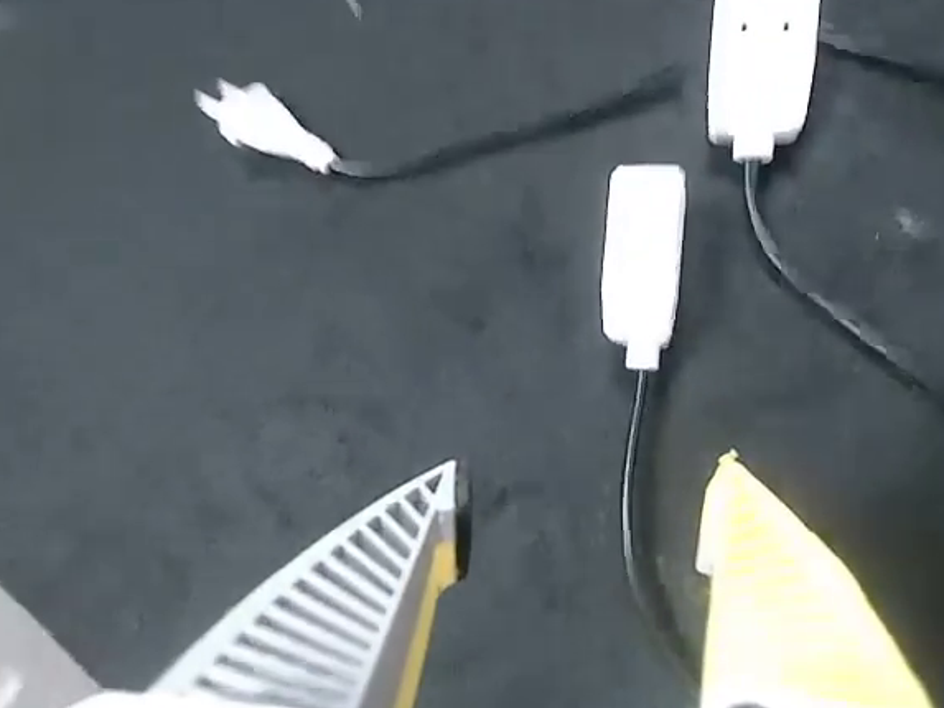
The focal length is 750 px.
For the outlet socket, the width is 2 centimetres.
Taking its longest dimension, the outlet socket measures about 6 centimetres.
